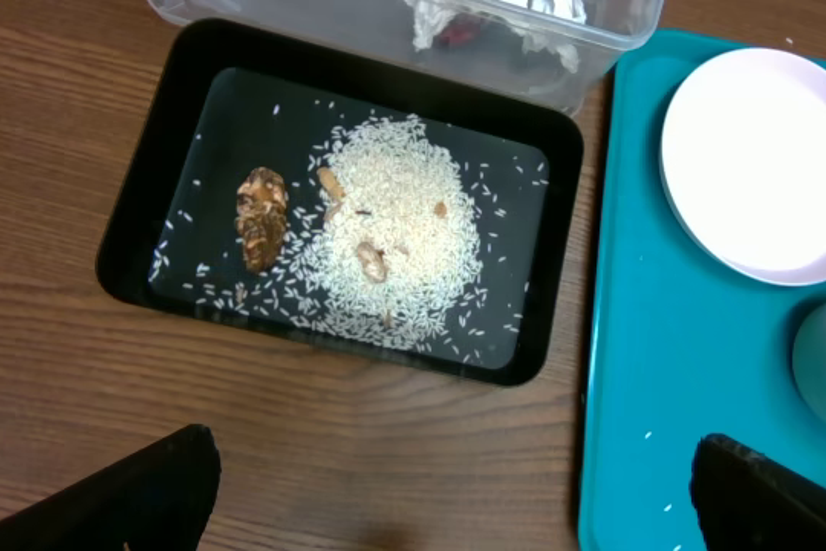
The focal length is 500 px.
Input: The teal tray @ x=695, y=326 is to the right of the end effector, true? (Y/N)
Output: Y
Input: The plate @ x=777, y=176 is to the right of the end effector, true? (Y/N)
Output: Y
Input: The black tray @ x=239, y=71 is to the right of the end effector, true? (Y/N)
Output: N
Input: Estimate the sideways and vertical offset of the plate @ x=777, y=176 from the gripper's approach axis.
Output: right 25.1 cm / down 2.7 cm
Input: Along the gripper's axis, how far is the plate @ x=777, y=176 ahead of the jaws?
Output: 31.2 cm
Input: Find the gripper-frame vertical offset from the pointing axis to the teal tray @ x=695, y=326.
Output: down 12.0 cm
